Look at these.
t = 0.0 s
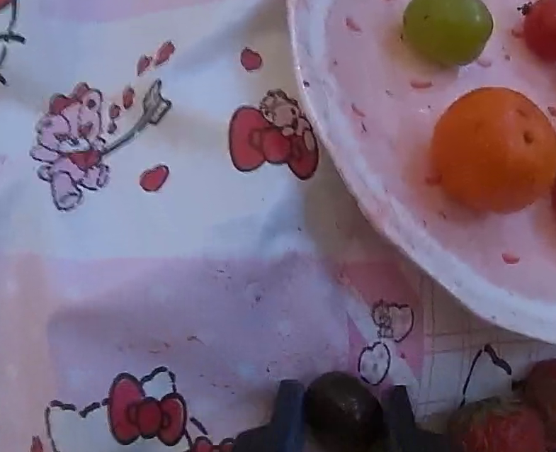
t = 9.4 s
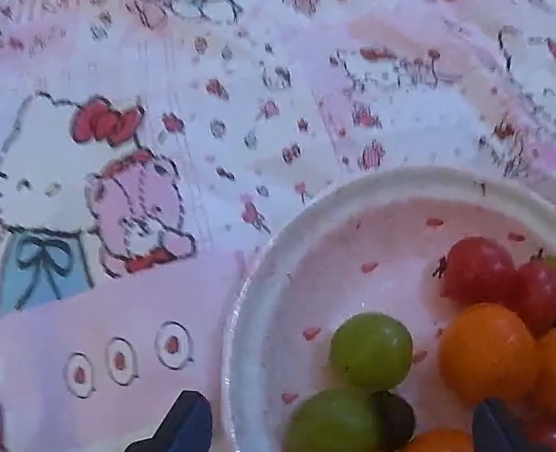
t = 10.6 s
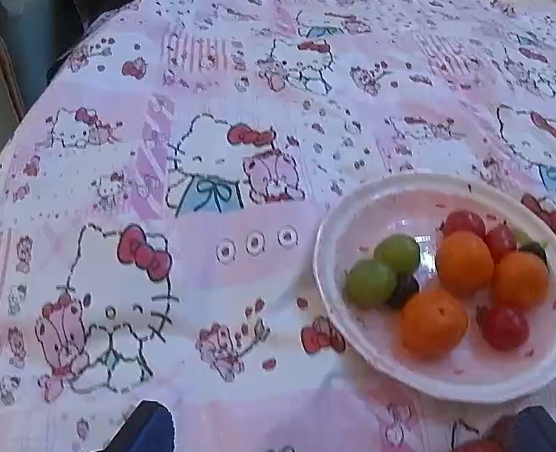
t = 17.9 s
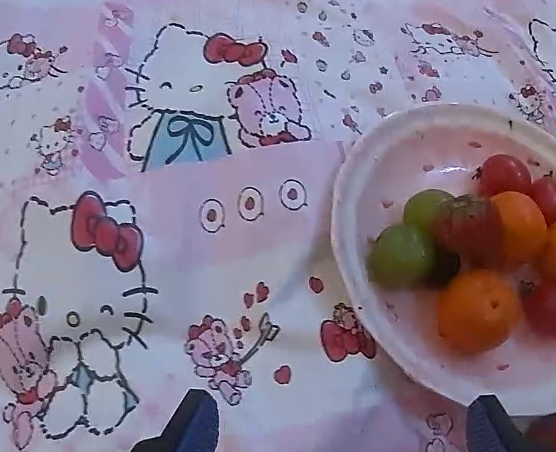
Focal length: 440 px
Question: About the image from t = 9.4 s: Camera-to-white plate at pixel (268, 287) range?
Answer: Estimated at 6.7 inches.

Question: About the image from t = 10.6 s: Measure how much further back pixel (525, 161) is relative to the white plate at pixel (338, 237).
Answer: Around 2.7 inches deeper.

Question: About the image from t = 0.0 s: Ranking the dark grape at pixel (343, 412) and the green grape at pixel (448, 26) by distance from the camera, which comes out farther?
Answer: The green grape, it's more distant.

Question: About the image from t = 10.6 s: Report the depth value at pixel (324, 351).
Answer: It's about 9.8 inches away.

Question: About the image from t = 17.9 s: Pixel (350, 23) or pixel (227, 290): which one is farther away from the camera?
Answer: The more distant is pixel (350, 23).

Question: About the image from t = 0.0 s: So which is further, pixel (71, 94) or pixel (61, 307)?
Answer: I think pixel (71, 94).

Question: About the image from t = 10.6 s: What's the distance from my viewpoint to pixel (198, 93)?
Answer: That's 17.2 inches.

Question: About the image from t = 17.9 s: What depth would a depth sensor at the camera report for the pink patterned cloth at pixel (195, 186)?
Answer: Around 9.4 inches.

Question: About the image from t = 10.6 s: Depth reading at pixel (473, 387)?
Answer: Maybe 8.8 inches.

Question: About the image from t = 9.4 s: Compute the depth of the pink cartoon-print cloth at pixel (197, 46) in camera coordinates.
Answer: Around 10.0 inches.

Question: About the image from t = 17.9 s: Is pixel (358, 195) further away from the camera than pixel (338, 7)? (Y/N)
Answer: N

